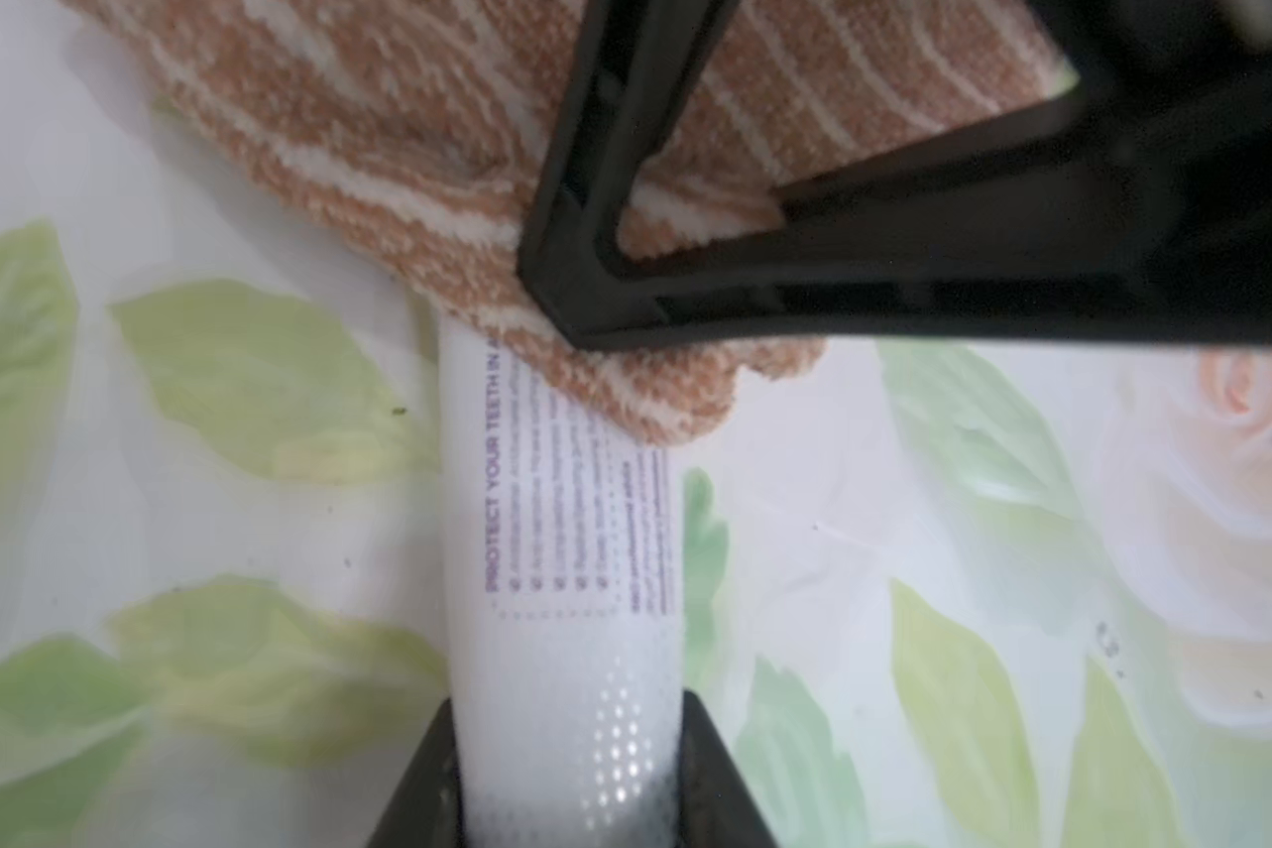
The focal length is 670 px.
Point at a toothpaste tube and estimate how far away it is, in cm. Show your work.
Location: (560, 525)
Endpoints: (449, 647), (682, 639)
Size in pixels = √((682 − 449)² + (647 − 639)²) = 233 px
True size ≈ 3.0 cm
Distance = focal length × true size ÷ size in pixels = 670 × 3.0 ÷ 233 = 8.6 cm
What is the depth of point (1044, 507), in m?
0.128
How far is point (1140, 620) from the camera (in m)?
0.127
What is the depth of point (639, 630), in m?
0.082
